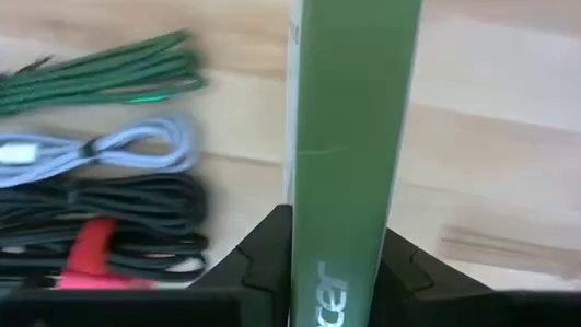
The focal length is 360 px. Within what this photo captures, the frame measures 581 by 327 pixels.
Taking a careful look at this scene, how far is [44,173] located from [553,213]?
27.5 centimetres

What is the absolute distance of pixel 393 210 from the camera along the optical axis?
20.4 cm

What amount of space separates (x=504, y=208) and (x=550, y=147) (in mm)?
40

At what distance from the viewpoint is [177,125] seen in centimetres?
17.7

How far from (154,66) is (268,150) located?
0.231 ft

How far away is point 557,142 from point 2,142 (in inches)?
11.24

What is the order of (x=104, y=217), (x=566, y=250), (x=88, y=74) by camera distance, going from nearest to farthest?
(x=88, y=74) < (x=104, y=217) < (x=566, y=250)

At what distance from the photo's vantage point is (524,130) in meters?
0.19

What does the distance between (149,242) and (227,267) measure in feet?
0.45

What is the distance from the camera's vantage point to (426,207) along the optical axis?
0.20 meters

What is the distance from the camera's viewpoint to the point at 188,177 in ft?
0.62

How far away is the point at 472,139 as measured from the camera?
0.19 metres

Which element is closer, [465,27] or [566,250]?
[465,27]

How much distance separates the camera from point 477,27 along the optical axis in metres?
0.17

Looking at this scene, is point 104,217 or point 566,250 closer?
point 104,217

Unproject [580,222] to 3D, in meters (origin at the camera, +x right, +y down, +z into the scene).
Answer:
(0.165, 0.034, 0.206)

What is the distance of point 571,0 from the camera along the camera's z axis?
0.16 metres

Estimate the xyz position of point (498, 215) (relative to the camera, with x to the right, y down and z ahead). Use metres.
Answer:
(0.118, 0.030, 0.205)

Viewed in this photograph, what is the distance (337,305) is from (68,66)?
0.565ft

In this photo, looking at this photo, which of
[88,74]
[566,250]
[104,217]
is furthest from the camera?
[566,250]

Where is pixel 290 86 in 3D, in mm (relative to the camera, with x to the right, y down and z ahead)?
(0, -39, 178)

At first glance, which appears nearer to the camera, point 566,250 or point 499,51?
point 499,51

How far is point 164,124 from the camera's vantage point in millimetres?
176
